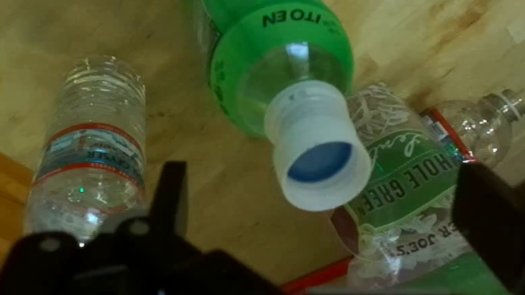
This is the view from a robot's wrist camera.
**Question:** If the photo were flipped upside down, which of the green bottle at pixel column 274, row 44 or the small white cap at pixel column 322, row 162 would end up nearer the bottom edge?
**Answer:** the green bottle

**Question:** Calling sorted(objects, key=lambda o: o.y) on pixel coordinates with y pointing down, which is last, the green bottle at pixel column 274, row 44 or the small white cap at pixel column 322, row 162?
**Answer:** the small white cap

